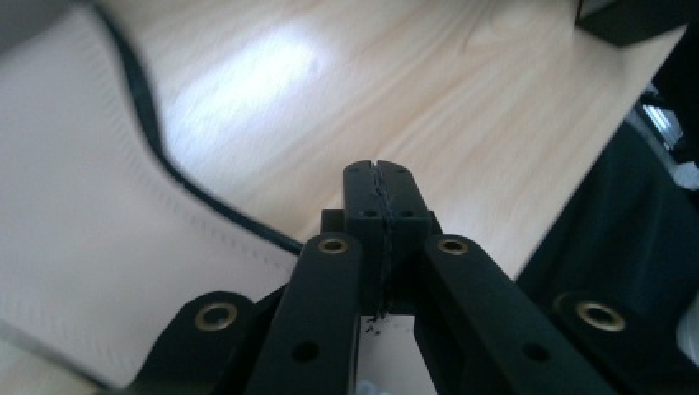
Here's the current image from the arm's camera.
Estimate the extra distance from the camera to point (358, 112) compared with point (63, 285). I need it in cm. Round it.
5
How far would I have to move to get from the point located at (83, 204) to point (32, 40) in a straight line (cm)? Round it.
5
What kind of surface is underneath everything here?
It is a light, shiny surface with a wood-grain pattern.
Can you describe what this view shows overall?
A black gripper with its two jaws closed points out over a light wood-grain surface. To the left lies a pale, stitched-looking sheet of material with a dark edge, and dark fabric is visible beyond the surface on the right. A bright patch of light reflects off the wood.
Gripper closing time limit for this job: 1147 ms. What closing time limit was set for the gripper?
1147 ms
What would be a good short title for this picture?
Closed black gripper above a wooden tabletop
